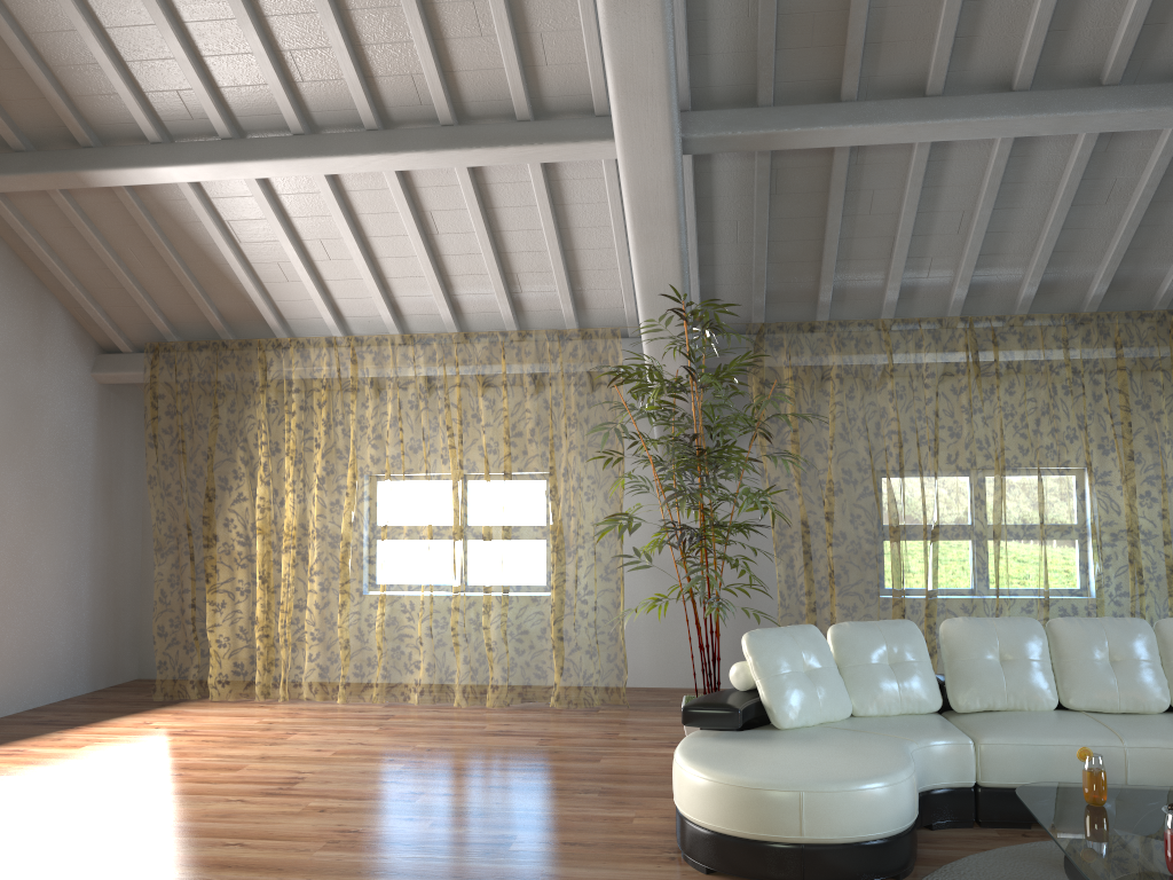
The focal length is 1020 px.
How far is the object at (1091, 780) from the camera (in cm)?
343.2
